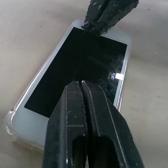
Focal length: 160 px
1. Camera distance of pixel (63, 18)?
0.171 m.
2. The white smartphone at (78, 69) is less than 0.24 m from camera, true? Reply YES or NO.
YES.
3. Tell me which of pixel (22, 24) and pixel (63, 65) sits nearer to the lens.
Pixel (63, 65).
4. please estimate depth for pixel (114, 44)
0.148 m.
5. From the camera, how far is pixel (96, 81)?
0.123 m.
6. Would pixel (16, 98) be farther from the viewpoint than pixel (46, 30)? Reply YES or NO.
NO.
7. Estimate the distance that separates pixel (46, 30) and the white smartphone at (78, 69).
0.060 m.
